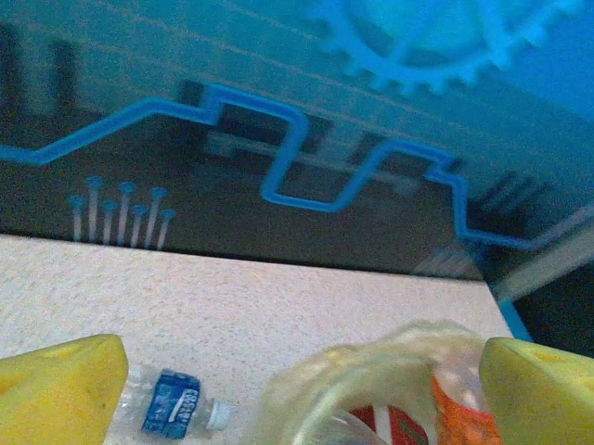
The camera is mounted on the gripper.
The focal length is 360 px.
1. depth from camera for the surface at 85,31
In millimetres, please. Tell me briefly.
302 millimetres, roughly.
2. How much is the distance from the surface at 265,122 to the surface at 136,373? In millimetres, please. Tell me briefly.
About 309 millimetres.
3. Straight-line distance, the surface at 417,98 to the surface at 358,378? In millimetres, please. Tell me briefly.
Roughly 317 millimetres in a straight line.
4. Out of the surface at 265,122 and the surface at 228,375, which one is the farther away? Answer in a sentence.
The surface at 228,375, it's more distant.
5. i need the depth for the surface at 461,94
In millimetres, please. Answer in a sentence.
That's 413 millimetres.
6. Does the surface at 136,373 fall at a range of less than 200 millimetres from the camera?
No.
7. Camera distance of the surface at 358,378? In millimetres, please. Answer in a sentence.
I'd estimate 226 millimetres.
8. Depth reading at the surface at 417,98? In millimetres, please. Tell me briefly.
Roughly 409 millimetres from the viewpoint.
